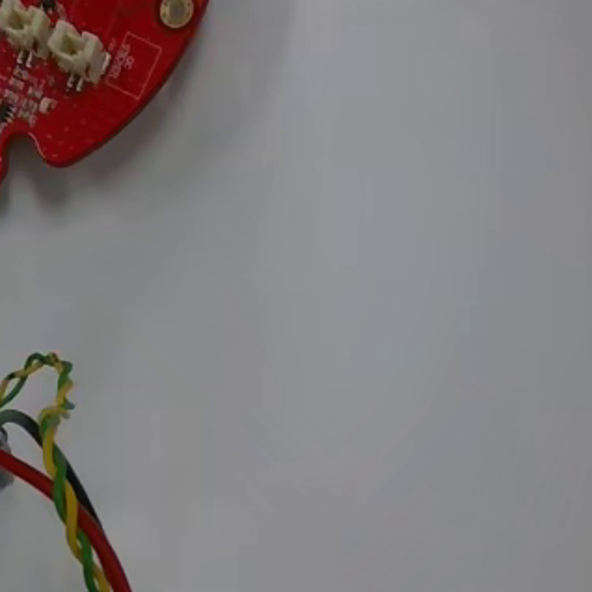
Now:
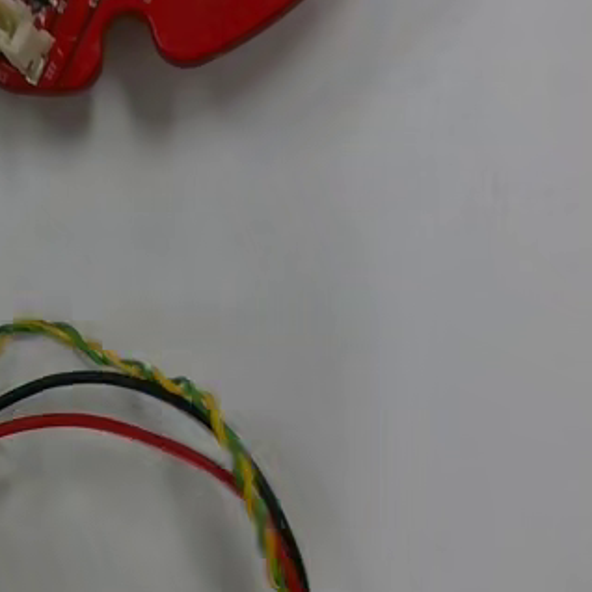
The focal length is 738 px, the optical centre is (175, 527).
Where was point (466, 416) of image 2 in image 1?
[302, 395]
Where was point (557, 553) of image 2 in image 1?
[387, 497]
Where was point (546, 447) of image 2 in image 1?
[367, 416]
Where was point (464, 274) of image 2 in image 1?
[289, 291]
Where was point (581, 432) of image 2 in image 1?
[394, 403]
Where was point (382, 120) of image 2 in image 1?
[216, 185]
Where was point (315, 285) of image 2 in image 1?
[179, 307]
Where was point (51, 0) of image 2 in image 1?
out of view
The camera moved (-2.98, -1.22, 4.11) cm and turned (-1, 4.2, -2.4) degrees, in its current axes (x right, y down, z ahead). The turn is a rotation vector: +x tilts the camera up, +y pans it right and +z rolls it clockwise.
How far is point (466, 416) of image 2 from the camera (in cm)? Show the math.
Match in image 1: (302, 395)
Lens distortion: small
With the camera's turn undone = (302, 395) rotated by (1, -4.2, 2.4) degrees = (253, 387)
Shift in x = 253 - 466 = -213 px
Pixels from centre = 253 - 175 = 78 px
Depth = (focal length * move right - pixels from centre * move ahead) / shift = (738 * (-2.98) - 78 * 4.11) / (-213) = (-2199.24 - 320.58) / (-213) = -2519.82 / (-213) = 11.8 cm
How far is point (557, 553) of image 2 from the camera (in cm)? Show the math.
Match in image 1: (387, 497)
Lens distortion: small
With the camera's turn undone = (387, 497) rotated by (1, -4.2, 2.4) degrees = (331, 492)
Shift in x = 331 - 557 = -226 px
Pixels from centre = 331 - 175 = 156 px
Depth = (focal length * move right - pixels from centre * move ahead) / shift = (738 * (-2.98) - 156 * 4.11) / (-226) = (-2199.24 - 641.16) / (-226) = -2840.4 / (-226) = 12.6 cm
